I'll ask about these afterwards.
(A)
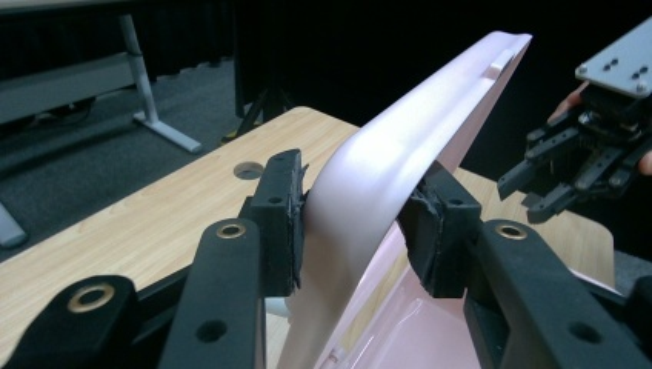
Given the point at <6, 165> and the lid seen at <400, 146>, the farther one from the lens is the point at <6, 165>.
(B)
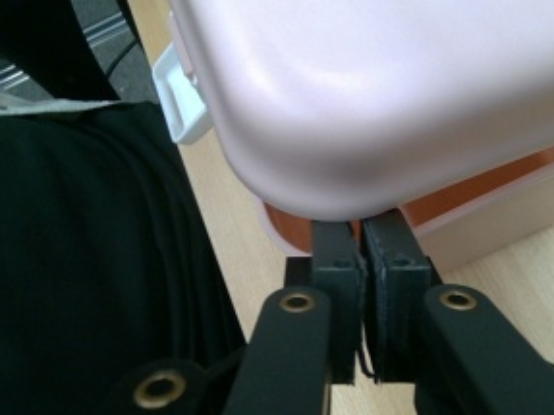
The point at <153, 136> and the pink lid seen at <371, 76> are 29.6 cm apart.
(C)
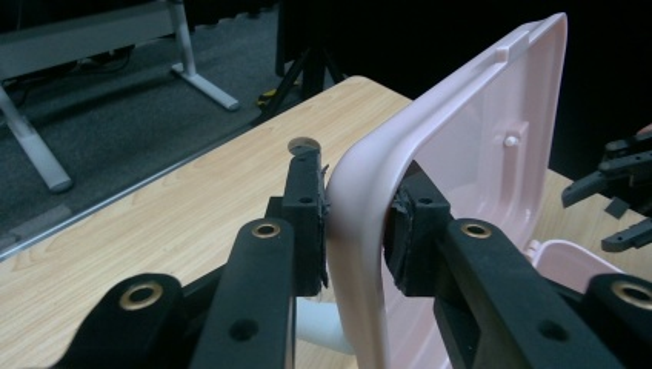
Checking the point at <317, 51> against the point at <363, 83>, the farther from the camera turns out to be the point at <317, 51>.
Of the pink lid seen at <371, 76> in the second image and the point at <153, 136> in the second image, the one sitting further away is the point at <153, 136> in the second image.
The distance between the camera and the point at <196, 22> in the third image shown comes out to 213.2 cm.
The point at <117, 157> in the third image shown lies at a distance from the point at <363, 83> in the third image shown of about 116.3 cm.
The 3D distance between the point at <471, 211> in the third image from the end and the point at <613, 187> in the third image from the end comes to 27.7 cm.
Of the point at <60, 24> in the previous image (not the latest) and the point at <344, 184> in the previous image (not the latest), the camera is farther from the point at <60, 24> in the previous image (not the latest).
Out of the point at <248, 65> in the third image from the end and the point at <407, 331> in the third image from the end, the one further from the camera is the point at <248, 65> in the third image from the end.
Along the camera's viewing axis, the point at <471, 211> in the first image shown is 7.8 cm out.
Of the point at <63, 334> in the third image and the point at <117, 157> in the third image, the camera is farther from the point at <117, 157> in the third image.
